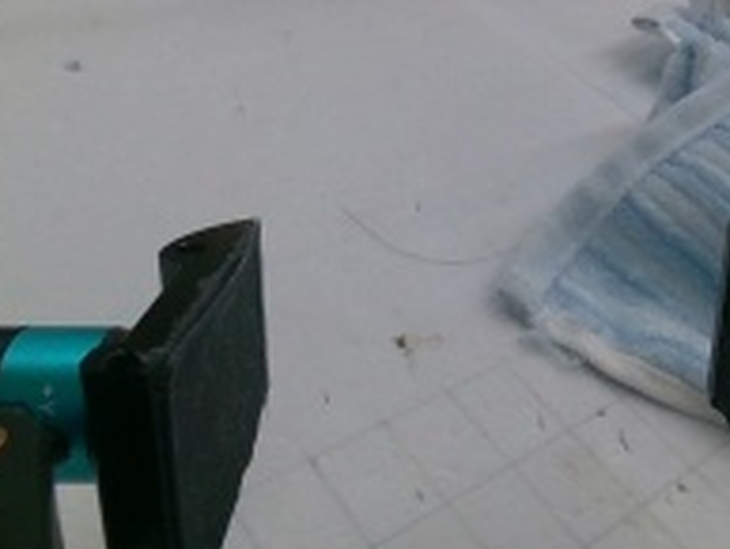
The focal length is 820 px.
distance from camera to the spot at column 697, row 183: 228 mm
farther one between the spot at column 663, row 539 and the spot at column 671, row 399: the spot at column 671, row 399
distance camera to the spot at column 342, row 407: 193 mm
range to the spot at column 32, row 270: 208 mm
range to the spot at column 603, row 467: 191 mm
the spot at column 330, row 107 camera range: 289 mm
